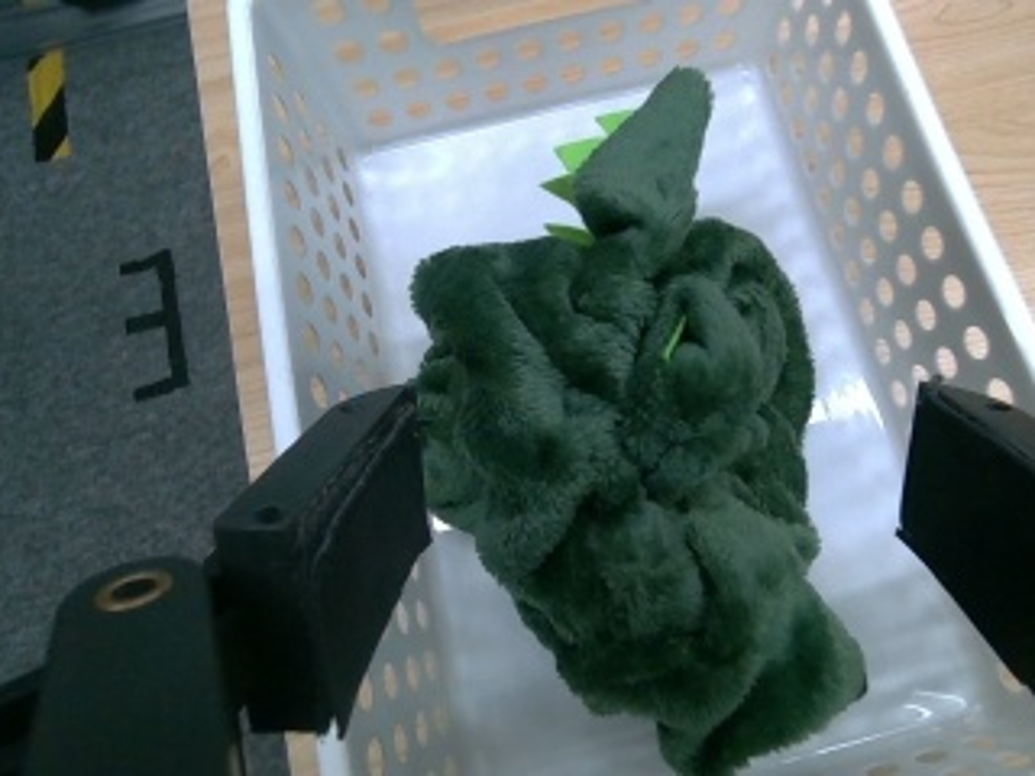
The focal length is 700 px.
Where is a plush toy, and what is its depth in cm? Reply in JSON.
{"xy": [635, 470], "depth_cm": 14.3}
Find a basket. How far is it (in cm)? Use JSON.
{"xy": [907, 208], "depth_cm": 18.7}
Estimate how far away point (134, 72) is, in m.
1.03
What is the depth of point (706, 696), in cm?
14.5
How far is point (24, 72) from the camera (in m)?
1.04
